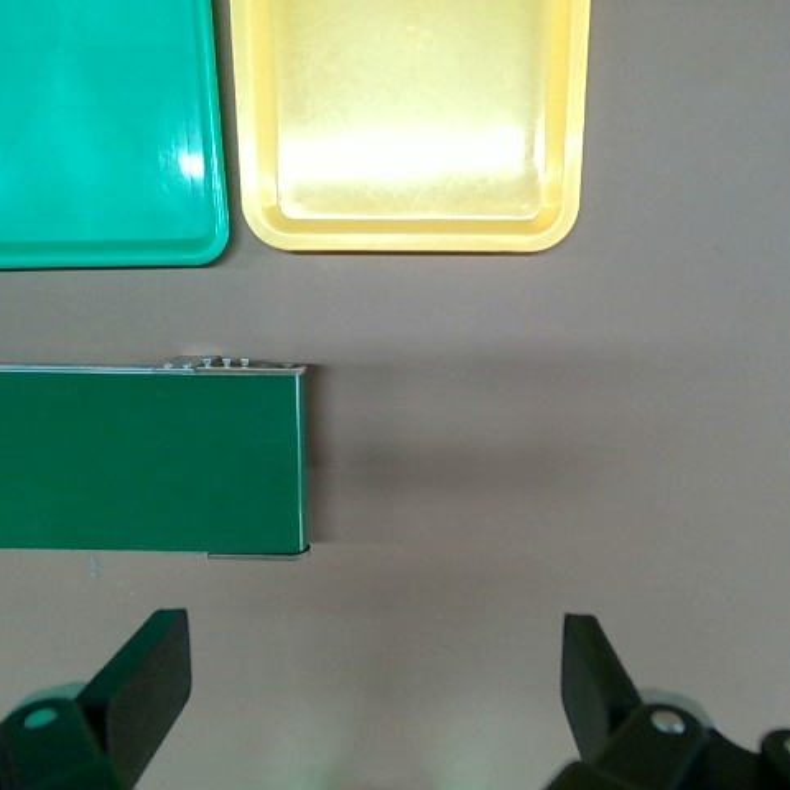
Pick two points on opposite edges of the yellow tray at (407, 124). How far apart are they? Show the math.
Actual size ~ 26.7 cm
Edge pixels: (237, 125), (581, 125)
Size in pixels = 581 - 237 = 344 px
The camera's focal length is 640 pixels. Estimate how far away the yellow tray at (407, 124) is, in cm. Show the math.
Distance = focal length * actual size / size in pixels = 640 * 26.7 / 344 = 49.7 cm
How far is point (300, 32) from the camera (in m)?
0.49
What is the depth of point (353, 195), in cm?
52.3
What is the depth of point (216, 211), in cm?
50.8
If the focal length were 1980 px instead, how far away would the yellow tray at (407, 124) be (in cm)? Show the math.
Distance = focal length * actual size / size in pixels = 1980 * 26.7 / 344 = 153.7 cm
